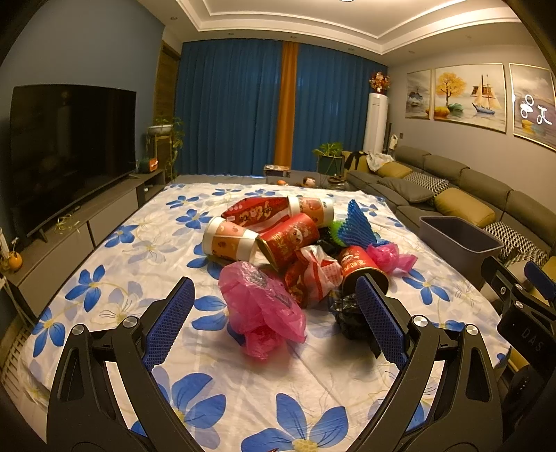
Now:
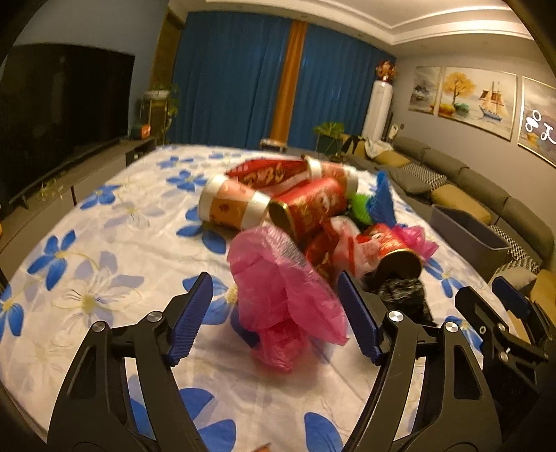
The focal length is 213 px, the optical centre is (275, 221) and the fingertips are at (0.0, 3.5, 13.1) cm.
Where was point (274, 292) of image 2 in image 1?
[250, 305]
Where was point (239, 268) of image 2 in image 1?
[226, 290]
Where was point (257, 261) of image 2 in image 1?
[236, 284]
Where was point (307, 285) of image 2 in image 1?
[268, 299]
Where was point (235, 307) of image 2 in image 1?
[229, 318]
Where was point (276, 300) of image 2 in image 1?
[254, 311]
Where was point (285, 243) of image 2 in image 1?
[252, 272]
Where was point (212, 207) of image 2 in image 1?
[213, 244]
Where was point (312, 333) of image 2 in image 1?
[280, 334]
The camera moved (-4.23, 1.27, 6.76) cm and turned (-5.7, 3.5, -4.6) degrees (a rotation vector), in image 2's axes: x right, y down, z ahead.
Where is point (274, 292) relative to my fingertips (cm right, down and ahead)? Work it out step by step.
Match in image 1: (250, 305)
Lens distortion: small
Corrected for the turn = (250, 305) rotated by (5.7, -3.5, 4.6) degrees = (232, 279)
Shift in x = 232 - 274 = -42 px
Pixels from centre = 232 - 275 = -43 px
Depth = (focal length * move right - pixels from centre * move ahead) / shift = (213 * (-4.23) - (-43) * 6.76) / (-42) = (-900.99 - (-290.68)) / (-42) = -610.31 / (-42) = 14.5 cm
Right of the camera ≈ -0.1 cm
Down from the camera ≈ 5.0 cm
From the fingertips = (right, down, depth) - fingertips = (-0.1, 5.0, 14.5) - (0.0, 3.5, 13.1) = (-0.1, 1.5, 1.4) cm
Would the fingertips close on that exact spot? no
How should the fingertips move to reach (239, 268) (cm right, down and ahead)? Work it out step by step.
Match in image 1: (226, 290)
Lens distortion: too large to triangulate
Estimated depth ≈ 15.5 cm
Right of the camera ≈ -2.7 cm
Down from the camera ≈ 3.6 cm
From the fingertips = (right, down, depth) - fingertips = (-2.7, 3.6, 15.5) - (0.0, 3.5, 13.1) = (-2.7, 0.1, 2.4) cm
Would the fingertips close on that exact spot? no
